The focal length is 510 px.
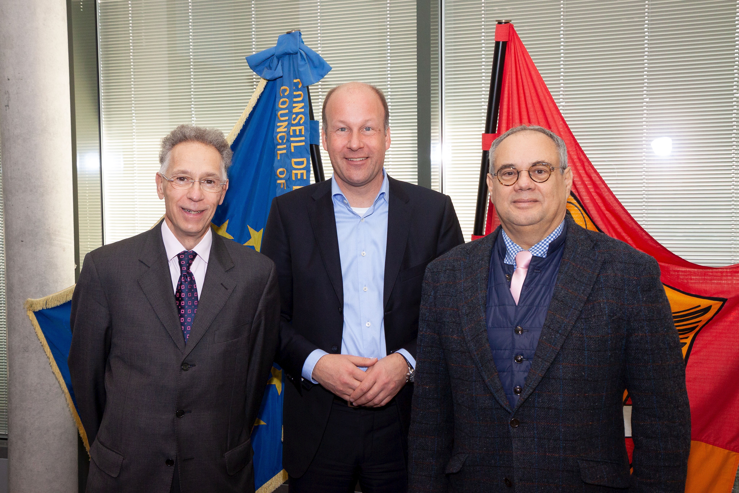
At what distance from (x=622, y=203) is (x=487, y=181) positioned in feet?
5.75

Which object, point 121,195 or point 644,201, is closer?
point 644,201

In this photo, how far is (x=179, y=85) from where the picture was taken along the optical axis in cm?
336

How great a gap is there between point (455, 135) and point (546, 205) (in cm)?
178

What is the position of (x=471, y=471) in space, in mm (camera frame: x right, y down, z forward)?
(275, 603, 1380)

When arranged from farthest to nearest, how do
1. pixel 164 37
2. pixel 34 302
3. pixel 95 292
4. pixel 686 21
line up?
1. pixel 164 37
2. pixel 686 21
3. pixel 34 302
4. pixel 95 292

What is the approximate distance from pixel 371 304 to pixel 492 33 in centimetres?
206

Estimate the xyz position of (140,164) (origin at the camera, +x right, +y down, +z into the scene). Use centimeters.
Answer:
(-152, -55, 340)

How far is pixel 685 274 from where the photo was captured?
2.23m

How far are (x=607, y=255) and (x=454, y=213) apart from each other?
2.17 feet

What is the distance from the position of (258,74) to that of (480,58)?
1323mm

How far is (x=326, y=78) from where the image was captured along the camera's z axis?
10.6ft

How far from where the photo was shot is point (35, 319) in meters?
2.37

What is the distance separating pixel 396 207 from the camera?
1.82 metres

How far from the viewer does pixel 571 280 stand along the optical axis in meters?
1.34

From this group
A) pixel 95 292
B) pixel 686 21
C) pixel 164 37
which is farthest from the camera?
pixel 164 37

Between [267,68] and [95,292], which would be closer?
[95,292]

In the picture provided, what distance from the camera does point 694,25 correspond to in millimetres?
2814

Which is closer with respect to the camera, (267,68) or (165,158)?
(165,158)

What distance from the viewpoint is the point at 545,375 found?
4.30 feet

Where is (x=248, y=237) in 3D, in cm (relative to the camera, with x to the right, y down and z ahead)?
(-63, -5, 267)

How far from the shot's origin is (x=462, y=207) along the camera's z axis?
10.2 ft

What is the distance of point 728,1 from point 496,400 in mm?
2757
